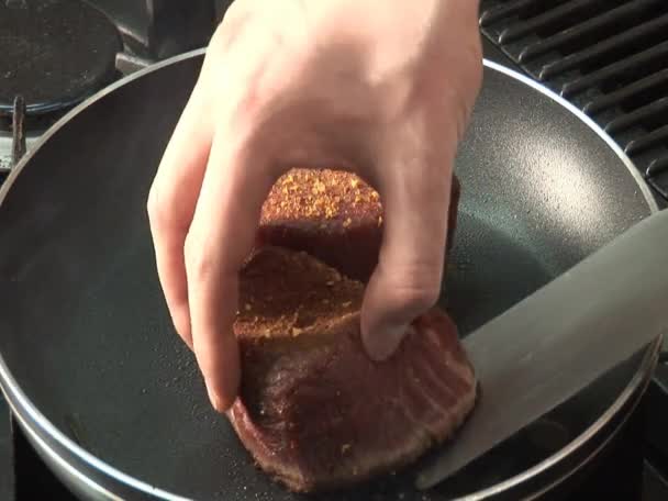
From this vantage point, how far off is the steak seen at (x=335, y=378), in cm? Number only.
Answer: 60
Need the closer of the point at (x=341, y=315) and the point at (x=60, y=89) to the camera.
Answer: point at (x=341, y=315)
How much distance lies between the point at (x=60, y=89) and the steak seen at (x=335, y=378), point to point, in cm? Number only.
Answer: 24
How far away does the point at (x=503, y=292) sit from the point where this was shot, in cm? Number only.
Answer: 69
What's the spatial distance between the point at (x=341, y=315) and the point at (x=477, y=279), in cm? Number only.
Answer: 10
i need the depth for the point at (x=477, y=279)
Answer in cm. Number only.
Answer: 69
